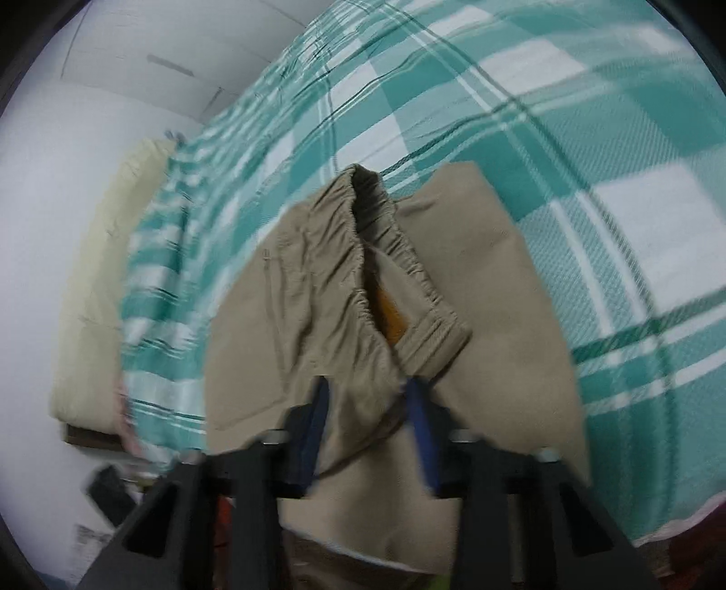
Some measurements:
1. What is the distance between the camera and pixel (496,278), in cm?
~11.2 centimetres
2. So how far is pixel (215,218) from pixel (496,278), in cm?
~62.8 centimetres
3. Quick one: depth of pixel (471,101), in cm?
~16.0 centimetres
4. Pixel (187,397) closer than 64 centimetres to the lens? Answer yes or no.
Yes
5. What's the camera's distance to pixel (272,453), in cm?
~7.4 centimetres
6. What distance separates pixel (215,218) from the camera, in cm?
~55.1 centimetres
